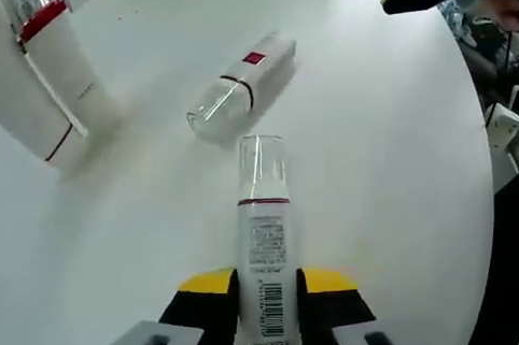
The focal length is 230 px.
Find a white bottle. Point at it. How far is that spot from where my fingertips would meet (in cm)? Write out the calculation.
Where the fingertips would meet: pixel (259, 253), depth: about 12.4 cm
White bottle: pixel (264, 238), depth: about 10.3 cm
Ahead = object depth - fingertip depth = 10.3 - 12.4 = -2.1 cm
Right of the fingertips: about 0.3 cm
Down from the fingertips: about -1.7 cm
Distance = sqrt(ahead^2 + right^2 + down^2) = sqrt((-2.1)^2 + 0.3^2 + (-1.7)^2) = 2.7 cm
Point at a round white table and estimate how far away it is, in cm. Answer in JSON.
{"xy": [394, 174], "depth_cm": 14.6}
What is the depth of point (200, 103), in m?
0.15
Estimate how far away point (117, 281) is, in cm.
11.1
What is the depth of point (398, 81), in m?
0.20
